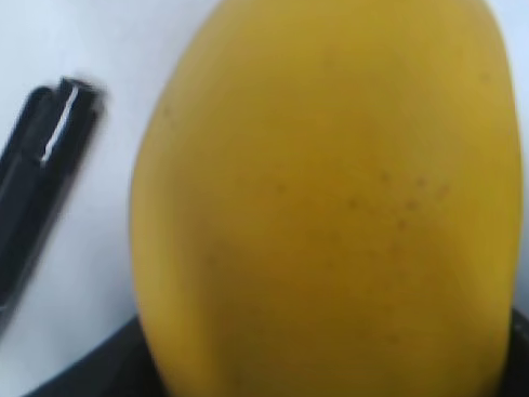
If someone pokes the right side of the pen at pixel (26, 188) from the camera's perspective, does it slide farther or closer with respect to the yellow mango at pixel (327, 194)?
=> farther
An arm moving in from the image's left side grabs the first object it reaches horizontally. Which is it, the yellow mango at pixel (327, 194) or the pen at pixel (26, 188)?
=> the pen
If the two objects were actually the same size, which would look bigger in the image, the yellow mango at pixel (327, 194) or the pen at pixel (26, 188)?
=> the yellow mango
